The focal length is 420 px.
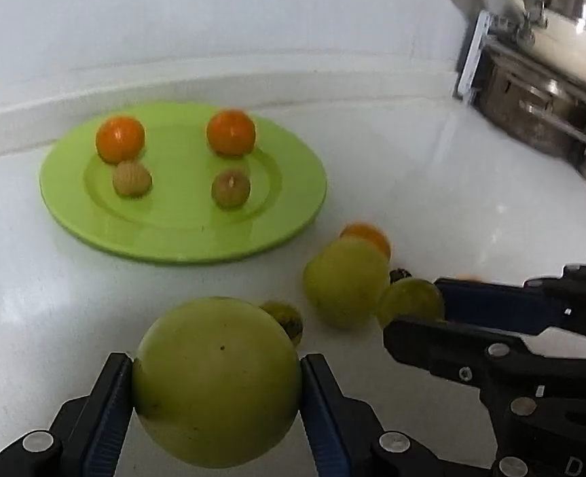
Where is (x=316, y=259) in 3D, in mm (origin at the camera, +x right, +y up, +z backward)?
(13, -11, -228)

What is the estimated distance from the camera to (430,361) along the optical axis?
0.132 meters

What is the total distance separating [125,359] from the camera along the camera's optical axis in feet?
0.343

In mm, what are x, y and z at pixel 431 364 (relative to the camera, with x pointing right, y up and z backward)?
(48, -41, -132)

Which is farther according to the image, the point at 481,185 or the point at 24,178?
the point at 481,185

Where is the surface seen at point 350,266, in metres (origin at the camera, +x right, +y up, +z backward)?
(0.030, -0.014, -0.219)

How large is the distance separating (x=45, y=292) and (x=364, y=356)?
0.628ft

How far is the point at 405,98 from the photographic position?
0.604 m

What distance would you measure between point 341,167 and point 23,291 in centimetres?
29.0

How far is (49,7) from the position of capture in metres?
0.275

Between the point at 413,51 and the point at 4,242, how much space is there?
59.5 centimetres

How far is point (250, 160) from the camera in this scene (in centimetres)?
35.6

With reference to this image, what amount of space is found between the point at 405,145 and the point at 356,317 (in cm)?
30.0

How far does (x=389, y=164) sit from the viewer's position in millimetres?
417

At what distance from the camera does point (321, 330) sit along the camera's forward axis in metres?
0.238

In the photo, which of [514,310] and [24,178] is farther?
[24,178]

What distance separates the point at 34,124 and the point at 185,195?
0.566 ft

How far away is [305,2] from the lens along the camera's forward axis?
42.6 centimetres

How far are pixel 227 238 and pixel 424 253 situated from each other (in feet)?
0.509

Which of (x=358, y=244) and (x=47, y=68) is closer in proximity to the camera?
(x=358, y=244)

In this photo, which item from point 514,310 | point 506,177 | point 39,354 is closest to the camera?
point 514,310

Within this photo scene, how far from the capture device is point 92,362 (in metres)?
0.189

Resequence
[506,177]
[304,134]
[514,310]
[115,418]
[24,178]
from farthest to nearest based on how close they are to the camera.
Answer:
[506,177], [304,134], [24,178], [514,310], [115,418]
